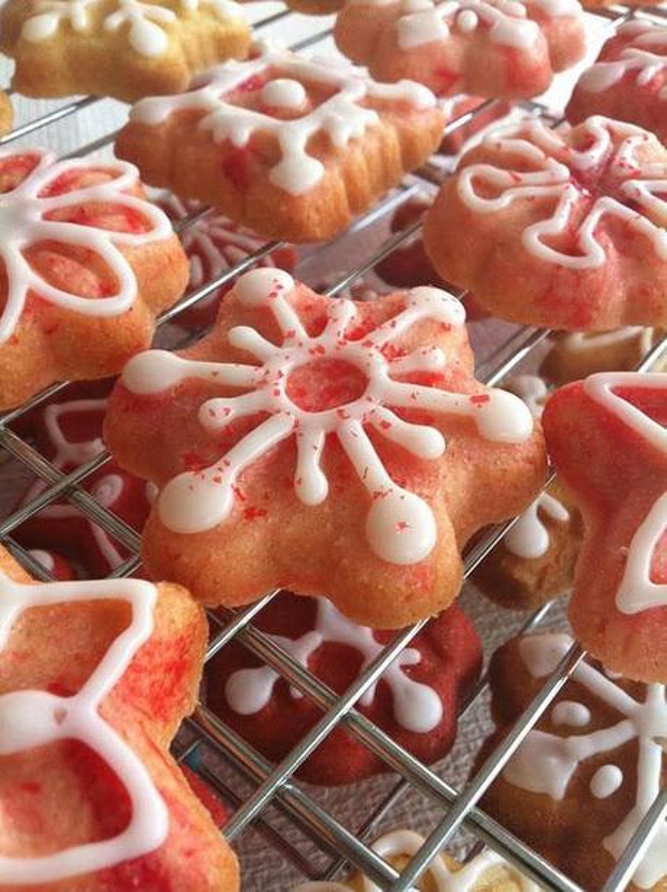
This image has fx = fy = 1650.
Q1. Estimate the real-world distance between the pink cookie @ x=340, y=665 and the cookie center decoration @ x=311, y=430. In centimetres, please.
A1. Somewhere around 6 centimetres.

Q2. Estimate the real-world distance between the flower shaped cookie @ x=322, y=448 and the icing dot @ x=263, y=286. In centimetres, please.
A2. Somewhere around 4 centimetres.

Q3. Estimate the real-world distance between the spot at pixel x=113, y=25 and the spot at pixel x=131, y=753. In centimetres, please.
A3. Somewhere around 18 centimetres.

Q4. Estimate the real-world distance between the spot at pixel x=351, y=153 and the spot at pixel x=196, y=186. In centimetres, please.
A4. Somewhere around 3 centimetres.

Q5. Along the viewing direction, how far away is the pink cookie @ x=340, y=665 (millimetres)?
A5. The camera is 303 millimetres from the pink cookie @ x=340, y=665.

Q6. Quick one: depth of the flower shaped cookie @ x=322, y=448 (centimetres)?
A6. 26 centimetres or so.

